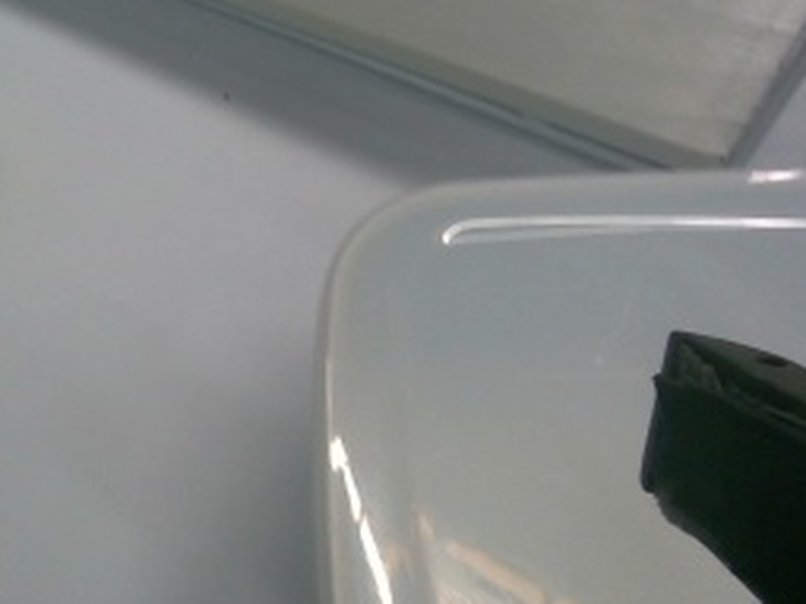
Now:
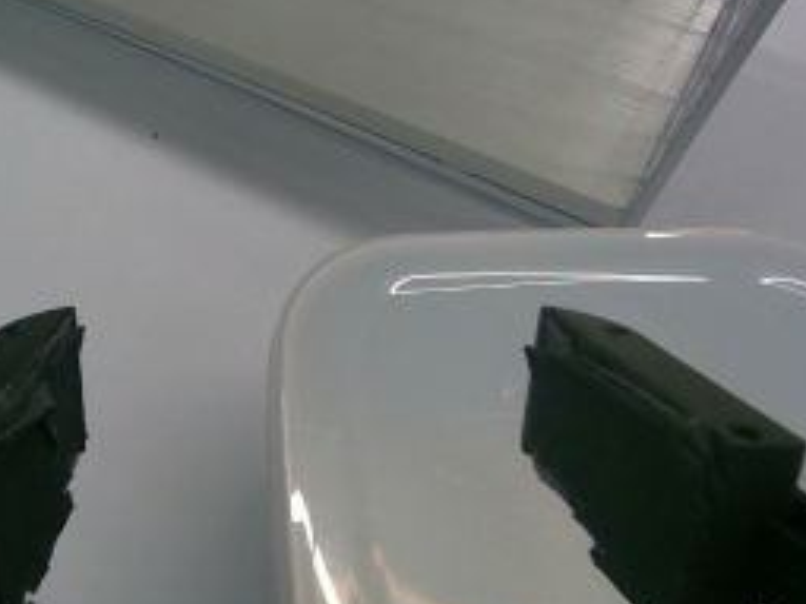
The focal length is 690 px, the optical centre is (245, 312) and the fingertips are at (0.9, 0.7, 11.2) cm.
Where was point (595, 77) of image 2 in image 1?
[700, 16]
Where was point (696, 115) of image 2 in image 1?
out of view
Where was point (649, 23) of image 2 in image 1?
out of view
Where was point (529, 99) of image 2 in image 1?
[621, 44]
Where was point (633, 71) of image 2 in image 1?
[746, 7]
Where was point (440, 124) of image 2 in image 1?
[522, 74]
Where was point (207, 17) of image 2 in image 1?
out of view
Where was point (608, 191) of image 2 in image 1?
[706, 138]
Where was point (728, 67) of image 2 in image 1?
out of view
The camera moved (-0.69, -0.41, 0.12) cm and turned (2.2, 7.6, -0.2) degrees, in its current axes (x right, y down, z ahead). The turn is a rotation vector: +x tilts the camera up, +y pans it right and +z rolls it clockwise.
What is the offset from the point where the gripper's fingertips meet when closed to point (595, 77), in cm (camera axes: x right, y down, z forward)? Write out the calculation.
Same point in image 1: (700, 16)
Lens distortion: small, but the shift is too small to rely on once the turn is undone
Estimated depth ≈ 25.5 cm
Right of the camera ≈ 13.1 cm
Down from the camera ≈ -8.8 cm
Offset = (right, down, depth) - fingertips = (13.1, -8.8, 25.5) - (0.9, 0.7, 11.2) = (12.2, -9.5, 14.3) cm
Would the fingertips close on that exact spot? no
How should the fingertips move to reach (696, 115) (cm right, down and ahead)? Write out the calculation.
Same point in image 1: out of view, so can't triangulate
Estimated depth ≈ 18.3 cm
Right of the camera ≈ 12.1 cm
Down from the camera ≈ -5.3 cm
Offset = (right, down, depth) - fingertips = (12.1, -5.3, 18.3) - (0.9, 0.7, 11.2) = (11.2, -6.0, 7.1) cm
Would the fingertips close on that exact spot? no
